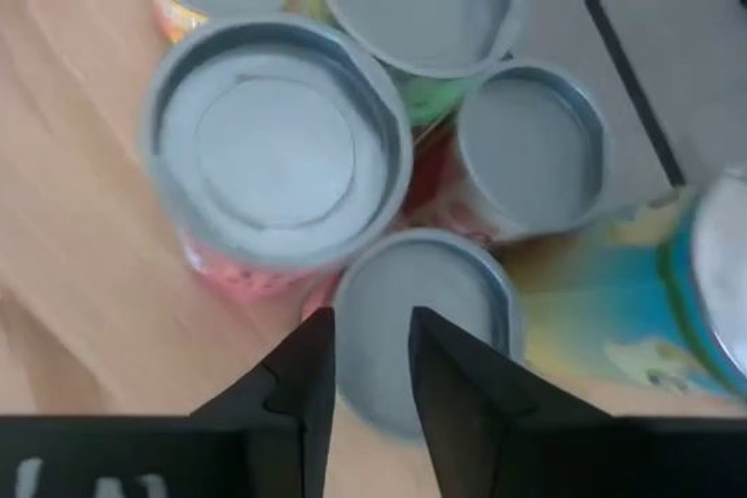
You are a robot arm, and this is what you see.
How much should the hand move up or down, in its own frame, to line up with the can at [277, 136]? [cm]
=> Up 4.3 centimetres.
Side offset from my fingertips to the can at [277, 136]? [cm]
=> Left 2.4 centimetres.
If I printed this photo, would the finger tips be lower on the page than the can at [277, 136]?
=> Yes.
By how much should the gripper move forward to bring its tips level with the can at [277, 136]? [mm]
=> 22 millimetres.
